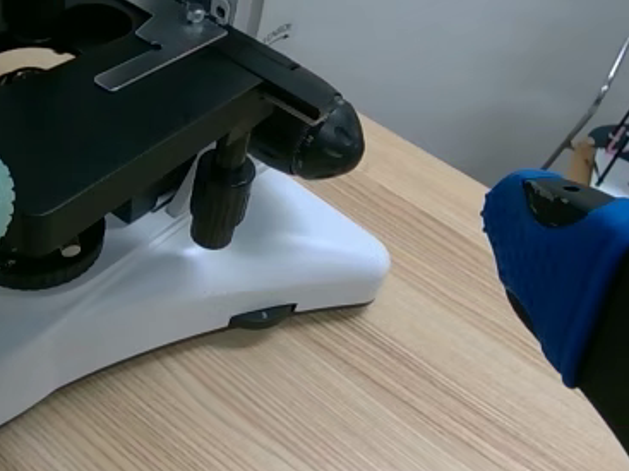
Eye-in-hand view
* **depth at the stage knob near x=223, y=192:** 12 inches
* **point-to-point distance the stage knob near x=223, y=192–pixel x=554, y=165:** 47 inches
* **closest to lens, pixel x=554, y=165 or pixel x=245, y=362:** Pixel x=245, y=362
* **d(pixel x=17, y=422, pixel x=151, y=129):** 8 inches
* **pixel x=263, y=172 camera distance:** 16 inches
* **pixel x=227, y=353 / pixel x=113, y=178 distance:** 8 inches
